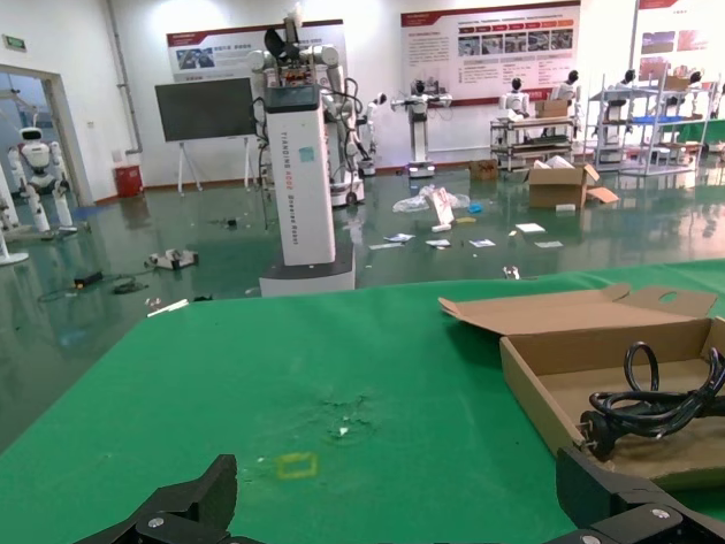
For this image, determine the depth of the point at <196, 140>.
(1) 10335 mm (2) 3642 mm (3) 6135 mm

(3) 6135 mm

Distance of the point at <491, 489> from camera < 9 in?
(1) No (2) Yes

(1) No

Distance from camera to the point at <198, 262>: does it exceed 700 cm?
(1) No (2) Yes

(1) No

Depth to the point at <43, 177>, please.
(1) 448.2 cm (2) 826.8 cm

(1) 448.2 cm

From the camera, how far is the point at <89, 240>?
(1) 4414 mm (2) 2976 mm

(1) 4414 mm

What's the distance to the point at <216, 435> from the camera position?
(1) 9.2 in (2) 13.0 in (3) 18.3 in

(3) 18.3 in

